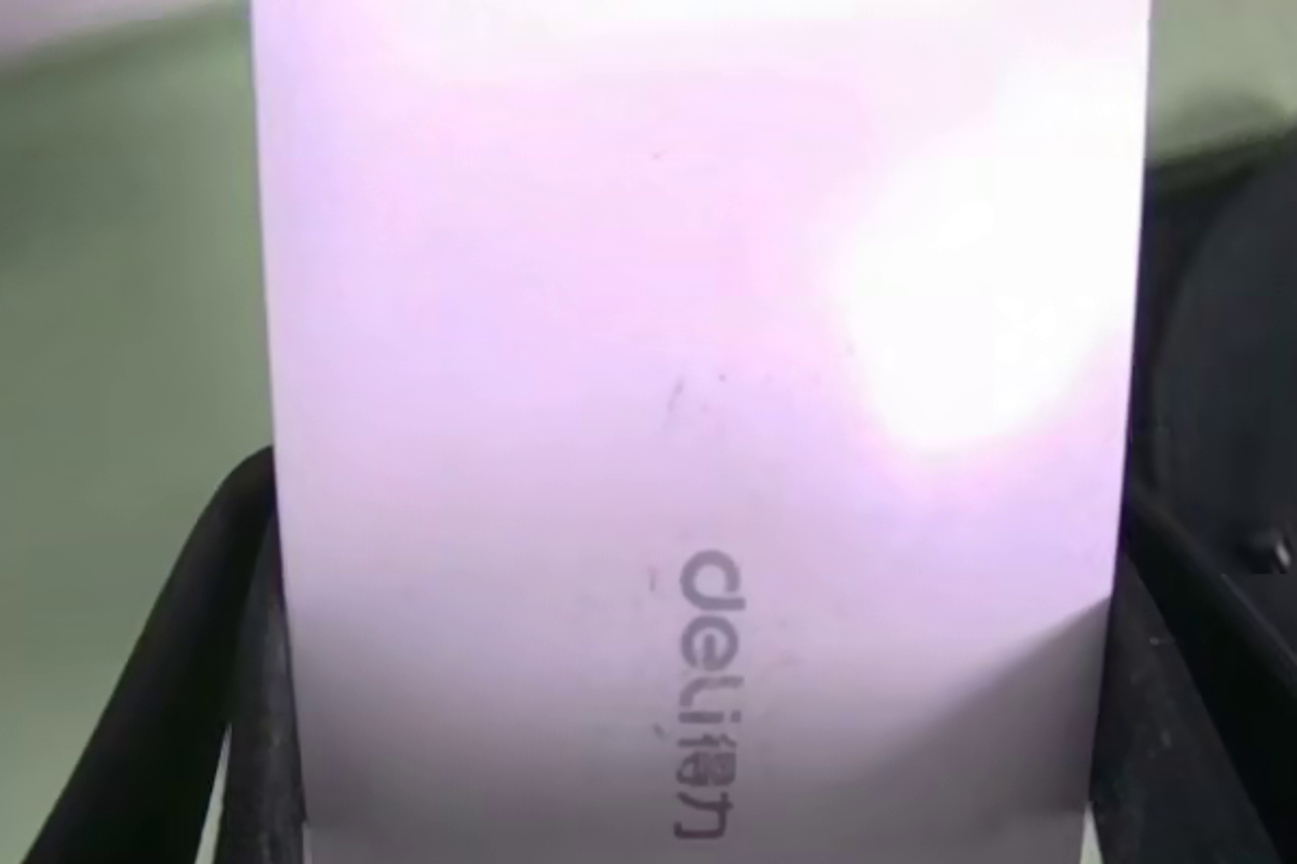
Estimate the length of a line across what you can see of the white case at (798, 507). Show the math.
Actual size ≈ 6.6 cm
Edges: (280, 507), (1116, 507)
Size in the image = 1116 − 280 = 836 px
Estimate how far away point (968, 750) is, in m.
0.11
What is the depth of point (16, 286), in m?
0.29
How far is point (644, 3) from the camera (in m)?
0.10
